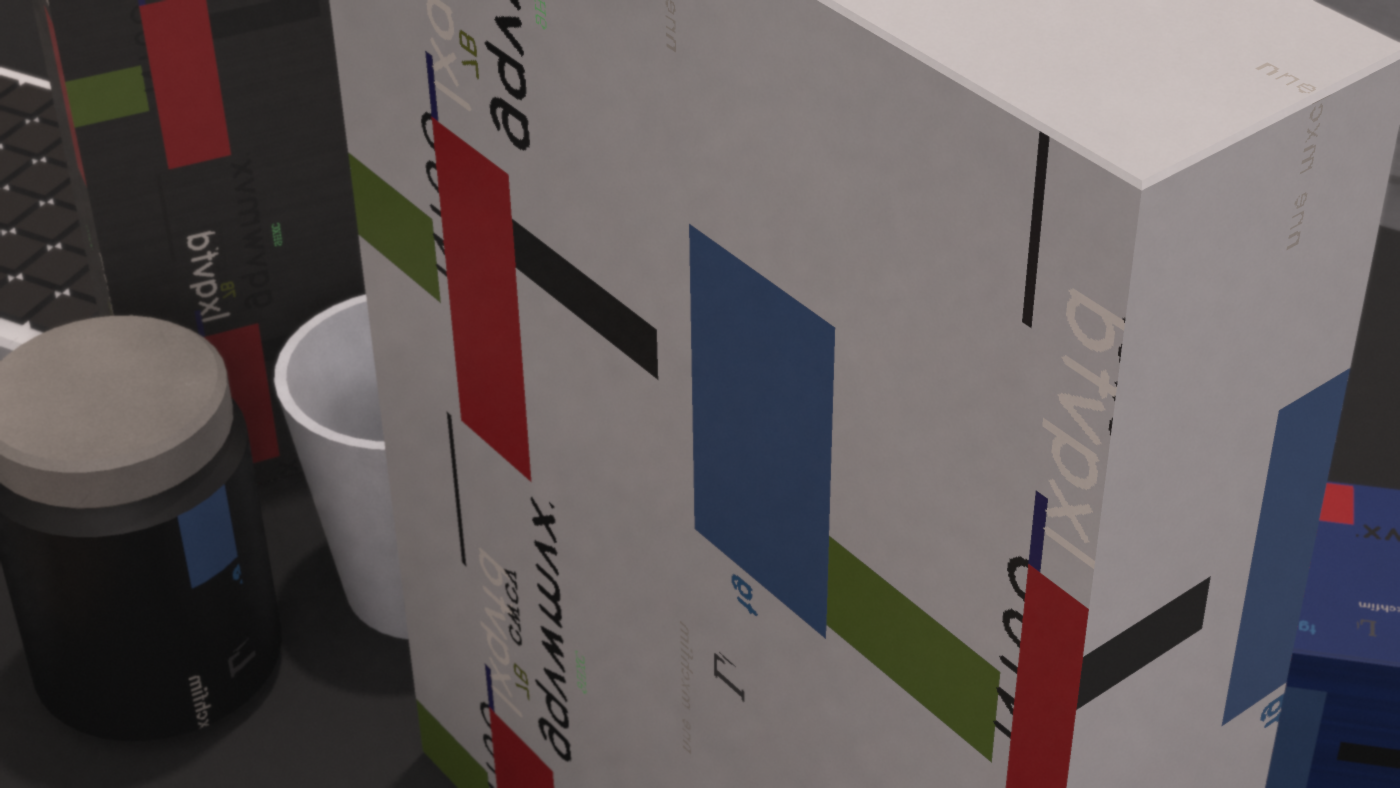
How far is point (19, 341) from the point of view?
0.729 m

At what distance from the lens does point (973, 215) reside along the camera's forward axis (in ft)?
1.095

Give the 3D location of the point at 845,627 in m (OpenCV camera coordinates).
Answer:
(0.025, 0.041, 0.410)

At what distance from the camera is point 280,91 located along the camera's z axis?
62.2 cm

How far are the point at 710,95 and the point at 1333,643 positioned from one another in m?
0.238

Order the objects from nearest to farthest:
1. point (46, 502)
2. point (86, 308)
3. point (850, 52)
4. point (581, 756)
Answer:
point (850, 52) < point (581, 756) < point (46, 502) < point (86, 308)

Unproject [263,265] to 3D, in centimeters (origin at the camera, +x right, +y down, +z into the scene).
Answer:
(-12.0, -3.5, 65.2)

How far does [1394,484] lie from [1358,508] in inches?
4.96

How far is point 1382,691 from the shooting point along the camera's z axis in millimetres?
537

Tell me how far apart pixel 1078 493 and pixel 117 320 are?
0.329 m

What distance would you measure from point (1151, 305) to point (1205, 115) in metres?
0.026

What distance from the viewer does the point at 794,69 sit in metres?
0.354

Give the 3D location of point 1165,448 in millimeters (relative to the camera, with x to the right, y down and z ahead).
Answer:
(67, 8, 340)

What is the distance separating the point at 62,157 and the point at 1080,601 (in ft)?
1.778

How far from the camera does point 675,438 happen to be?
1.417 feet

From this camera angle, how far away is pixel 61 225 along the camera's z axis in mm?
773

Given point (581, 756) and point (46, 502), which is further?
point (46, 502)

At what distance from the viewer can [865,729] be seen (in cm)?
41.9

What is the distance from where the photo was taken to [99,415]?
569 millimetres

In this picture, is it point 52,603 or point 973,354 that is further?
point 52,603

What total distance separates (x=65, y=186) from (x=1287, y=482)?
1.739ft

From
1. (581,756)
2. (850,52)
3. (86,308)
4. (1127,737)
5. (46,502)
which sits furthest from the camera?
(86,308)

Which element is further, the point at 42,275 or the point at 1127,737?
the point at 42,275
